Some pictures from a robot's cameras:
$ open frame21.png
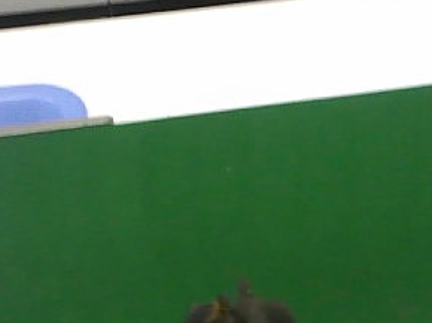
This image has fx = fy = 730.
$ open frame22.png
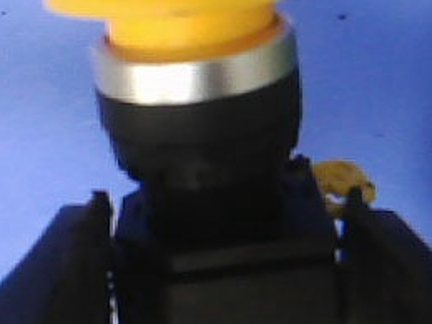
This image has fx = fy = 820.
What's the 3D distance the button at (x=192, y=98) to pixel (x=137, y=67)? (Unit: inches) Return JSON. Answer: {"answer_in": 0.3}
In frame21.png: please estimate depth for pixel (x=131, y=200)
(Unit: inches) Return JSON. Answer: {"answer_in": 12.8}
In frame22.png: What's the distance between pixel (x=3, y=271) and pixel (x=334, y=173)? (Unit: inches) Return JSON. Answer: {"answer_in": 4.5}
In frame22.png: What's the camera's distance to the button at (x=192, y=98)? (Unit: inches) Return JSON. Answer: {"answer_in": 3.9}
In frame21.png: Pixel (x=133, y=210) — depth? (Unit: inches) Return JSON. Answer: {"answer_in": 12.6}
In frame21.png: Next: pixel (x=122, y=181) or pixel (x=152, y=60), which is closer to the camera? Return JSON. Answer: {"answer": "pixel (x=122, y=181)"}
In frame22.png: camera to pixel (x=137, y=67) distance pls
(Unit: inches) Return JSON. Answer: {"answer_in": 4.0}
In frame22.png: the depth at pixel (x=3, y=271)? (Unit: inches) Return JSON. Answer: {"answer_in": 8.6}
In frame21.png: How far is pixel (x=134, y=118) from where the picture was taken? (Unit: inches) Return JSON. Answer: {"answer_in": 17.6}
